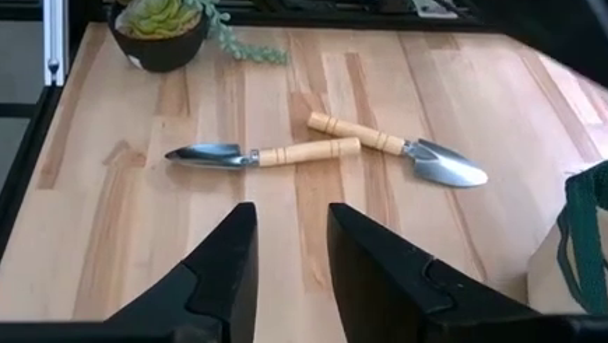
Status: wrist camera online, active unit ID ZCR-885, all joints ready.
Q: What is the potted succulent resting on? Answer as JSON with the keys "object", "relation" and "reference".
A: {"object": "potted succulent", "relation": "on", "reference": "wooden tabletop"}
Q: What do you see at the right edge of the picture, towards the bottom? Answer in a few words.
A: A beige bag with green trim
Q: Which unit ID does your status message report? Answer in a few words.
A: ZCR-885
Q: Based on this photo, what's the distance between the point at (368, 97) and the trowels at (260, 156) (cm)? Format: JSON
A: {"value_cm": 14.6}
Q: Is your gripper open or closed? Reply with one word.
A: Open
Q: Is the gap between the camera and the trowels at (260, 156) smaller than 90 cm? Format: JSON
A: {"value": true}
